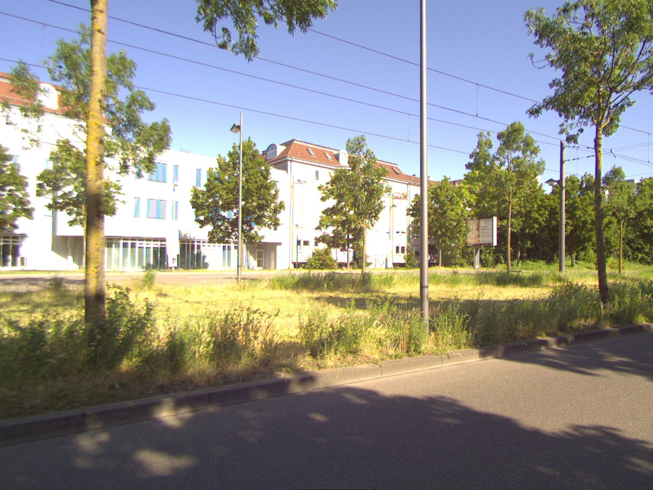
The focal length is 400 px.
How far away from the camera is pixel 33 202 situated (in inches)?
1433

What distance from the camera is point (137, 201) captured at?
36713mm

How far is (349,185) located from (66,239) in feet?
103

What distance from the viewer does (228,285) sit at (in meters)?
14.0

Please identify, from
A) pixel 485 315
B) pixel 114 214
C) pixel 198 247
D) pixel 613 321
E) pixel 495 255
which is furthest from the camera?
pixel 495 255

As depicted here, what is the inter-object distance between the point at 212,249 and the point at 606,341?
38.4 metres

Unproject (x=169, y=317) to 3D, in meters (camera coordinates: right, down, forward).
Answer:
(-3.02, 1.35, 7.82)

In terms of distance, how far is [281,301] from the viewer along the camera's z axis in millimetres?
10425

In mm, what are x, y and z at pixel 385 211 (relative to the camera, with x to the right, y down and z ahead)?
(8692, -4804, 59155)

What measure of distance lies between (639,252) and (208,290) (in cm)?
6060

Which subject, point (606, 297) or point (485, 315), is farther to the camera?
point (606, 297)

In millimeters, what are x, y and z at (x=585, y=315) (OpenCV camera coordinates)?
(4987, 1298, 7588)

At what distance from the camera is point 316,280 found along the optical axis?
51.3ft

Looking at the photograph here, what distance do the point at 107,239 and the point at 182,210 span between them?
22.9 ft

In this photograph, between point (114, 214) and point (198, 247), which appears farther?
point (198, 247)

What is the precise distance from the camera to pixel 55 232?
37.4 metres

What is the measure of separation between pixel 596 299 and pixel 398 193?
52.8m

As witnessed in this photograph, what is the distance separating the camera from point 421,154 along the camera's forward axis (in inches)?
249

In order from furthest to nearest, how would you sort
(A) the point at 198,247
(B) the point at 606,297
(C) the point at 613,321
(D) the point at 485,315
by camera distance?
(A) the point at 198,247 > (B) the point at 606,297 > (C) the point at 613,321 > (D) the point at 485,315

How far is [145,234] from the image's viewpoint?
37415 millimetres

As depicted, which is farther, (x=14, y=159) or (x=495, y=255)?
(x=495, y=255)

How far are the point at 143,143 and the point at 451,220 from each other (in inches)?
1252

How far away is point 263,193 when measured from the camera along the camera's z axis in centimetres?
2991
